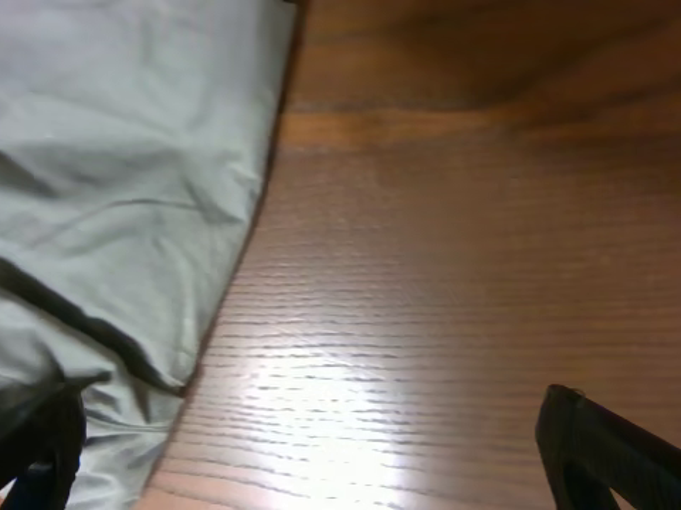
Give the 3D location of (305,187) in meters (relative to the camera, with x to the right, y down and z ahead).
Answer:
(-0.016, -0.030, 0.204)

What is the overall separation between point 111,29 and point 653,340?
272mm

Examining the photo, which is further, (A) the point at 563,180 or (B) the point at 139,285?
(B) the point at 139,285

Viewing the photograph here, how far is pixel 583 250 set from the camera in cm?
19.1

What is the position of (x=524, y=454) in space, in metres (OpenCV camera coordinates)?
(0.080, 0.088, 0.208)

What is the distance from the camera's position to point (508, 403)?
20.5 cm

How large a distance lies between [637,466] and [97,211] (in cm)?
23.0

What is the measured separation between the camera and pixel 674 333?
0.625ft

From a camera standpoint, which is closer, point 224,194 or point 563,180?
point 563,180

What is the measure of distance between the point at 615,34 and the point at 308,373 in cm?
18.6

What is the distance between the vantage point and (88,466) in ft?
0.761

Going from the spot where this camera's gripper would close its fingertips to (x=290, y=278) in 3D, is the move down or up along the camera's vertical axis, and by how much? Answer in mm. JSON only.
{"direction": "up", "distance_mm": 24}

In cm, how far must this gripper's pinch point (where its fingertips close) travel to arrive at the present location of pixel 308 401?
13.0

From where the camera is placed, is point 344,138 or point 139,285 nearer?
point 344,138

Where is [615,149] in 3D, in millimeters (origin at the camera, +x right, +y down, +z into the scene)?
(105, -41, 183)

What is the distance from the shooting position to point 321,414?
220mm

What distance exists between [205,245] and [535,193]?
0.146m

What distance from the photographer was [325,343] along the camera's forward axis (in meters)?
0.214

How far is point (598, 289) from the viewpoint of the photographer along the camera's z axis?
0.631ft

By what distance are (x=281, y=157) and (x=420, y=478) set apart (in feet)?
0.529

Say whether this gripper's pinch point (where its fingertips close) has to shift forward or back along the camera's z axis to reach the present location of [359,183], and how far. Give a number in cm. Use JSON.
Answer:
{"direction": "forward", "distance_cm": 10.5}

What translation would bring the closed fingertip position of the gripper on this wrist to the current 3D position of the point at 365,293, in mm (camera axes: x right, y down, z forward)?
(17, -17, 112)

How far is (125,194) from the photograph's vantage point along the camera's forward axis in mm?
218

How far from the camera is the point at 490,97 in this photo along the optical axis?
0.187 meters

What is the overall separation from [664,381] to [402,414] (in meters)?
0.107
